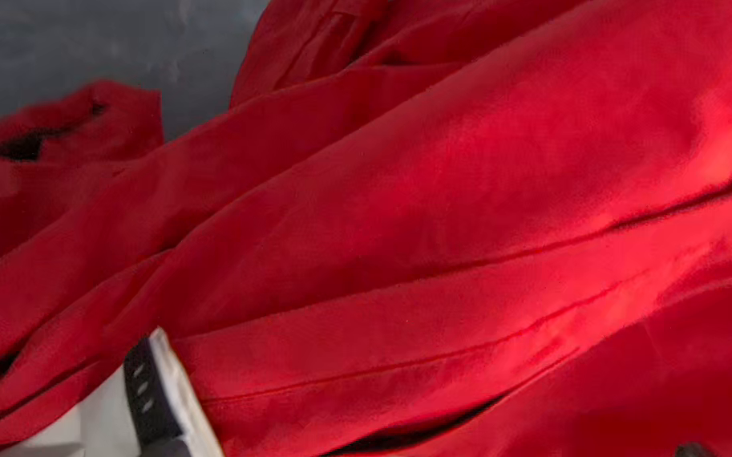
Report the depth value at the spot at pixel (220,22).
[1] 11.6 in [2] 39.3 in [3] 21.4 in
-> 3
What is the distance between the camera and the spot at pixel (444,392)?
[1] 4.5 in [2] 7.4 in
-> 2
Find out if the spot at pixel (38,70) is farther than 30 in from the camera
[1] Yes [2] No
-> 2
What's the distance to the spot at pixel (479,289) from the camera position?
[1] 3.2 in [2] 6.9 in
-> 2
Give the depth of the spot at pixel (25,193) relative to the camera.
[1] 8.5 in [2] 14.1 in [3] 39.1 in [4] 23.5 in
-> 2
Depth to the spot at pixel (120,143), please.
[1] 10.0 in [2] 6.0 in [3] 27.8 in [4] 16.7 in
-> 4
